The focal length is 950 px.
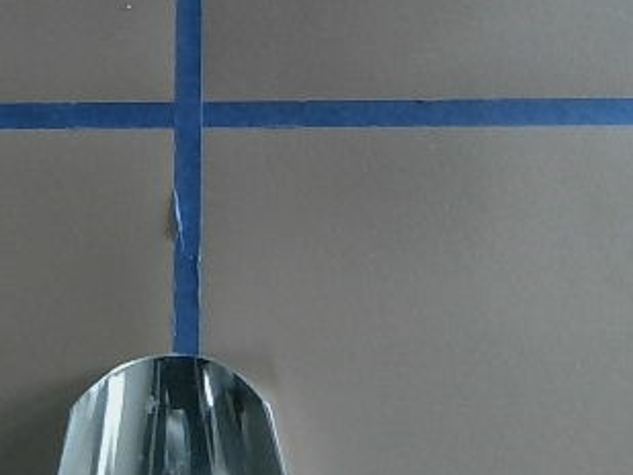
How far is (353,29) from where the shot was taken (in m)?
0.355

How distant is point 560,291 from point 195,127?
14.8cm

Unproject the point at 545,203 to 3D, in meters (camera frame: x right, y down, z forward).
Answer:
(0.084, -0.013, 0.361)

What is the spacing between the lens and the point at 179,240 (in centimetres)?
35.6

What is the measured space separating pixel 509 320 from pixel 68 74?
7.43 inches

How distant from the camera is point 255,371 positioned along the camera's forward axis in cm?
36.1

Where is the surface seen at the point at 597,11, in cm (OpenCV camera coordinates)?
(10.4, -8.4, 35.8)

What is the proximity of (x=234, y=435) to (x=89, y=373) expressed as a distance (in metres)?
0.061

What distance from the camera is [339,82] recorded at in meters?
0.356

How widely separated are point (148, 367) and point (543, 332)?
0.478ft

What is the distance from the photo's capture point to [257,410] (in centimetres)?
34.7

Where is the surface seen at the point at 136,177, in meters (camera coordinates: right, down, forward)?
(-0.068, -0.023, 0.354)

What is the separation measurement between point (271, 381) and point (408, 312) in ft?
0.188

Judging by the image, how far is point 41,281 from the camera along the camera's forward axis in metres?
0.355

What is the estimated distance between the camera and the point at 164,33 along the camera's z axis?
13.84 inches

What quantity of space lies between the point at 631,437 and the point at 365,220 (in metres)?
0.124

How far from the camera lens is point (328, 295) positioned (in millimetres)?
360

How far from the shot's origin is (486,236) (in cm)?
36.1
